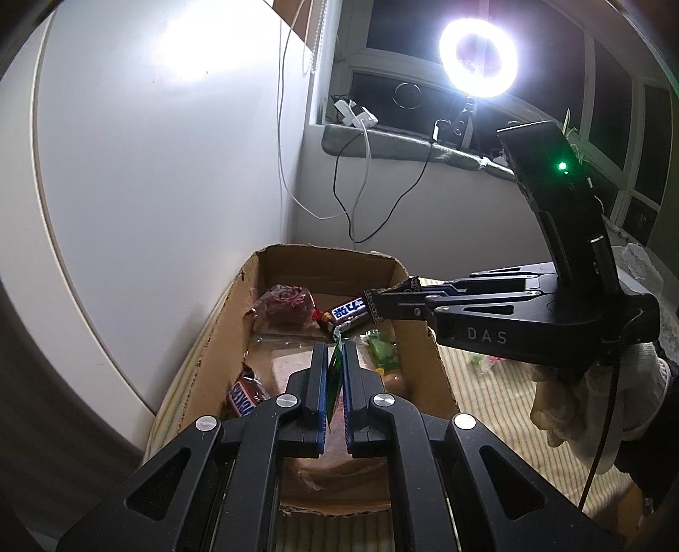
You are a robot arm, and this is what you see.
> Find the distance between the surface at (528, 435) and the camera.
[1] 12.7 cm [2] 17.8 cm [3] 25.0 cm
[2] 17.8 cm
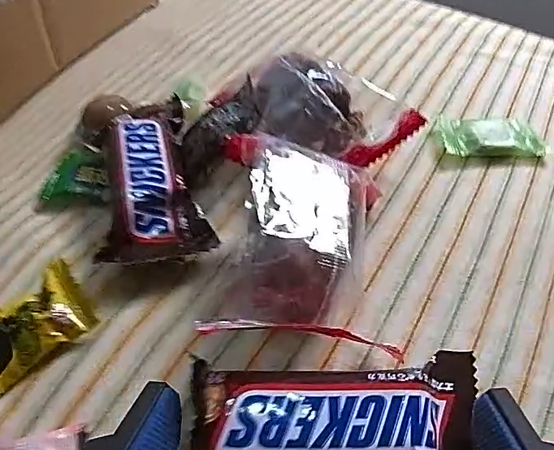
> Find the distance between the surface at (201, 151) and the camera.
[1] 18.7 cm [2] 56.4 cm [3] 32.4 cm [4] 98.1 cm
[1] 18.7 cm
